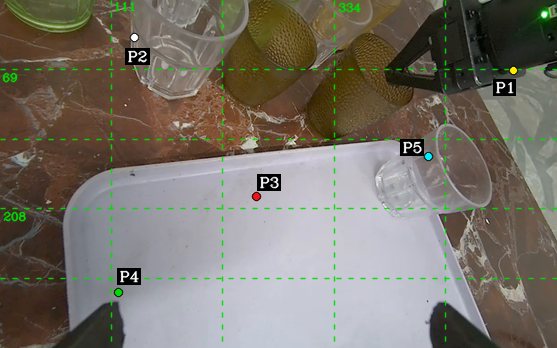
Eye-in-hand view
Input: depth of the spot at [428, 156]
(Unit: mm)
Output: The camera is 296 mm from the spot at [428, 156].
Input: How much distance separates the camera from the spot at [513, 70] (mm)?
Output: That's 224 mm.
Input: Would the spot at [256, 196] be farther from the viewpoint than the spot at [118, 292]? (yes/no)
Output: yes
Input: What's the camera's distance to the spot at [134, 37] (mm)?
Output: Close to 231 mm.
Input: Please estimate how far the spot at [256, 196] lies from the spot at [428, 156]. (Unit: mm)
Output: Approximately 171 mm.
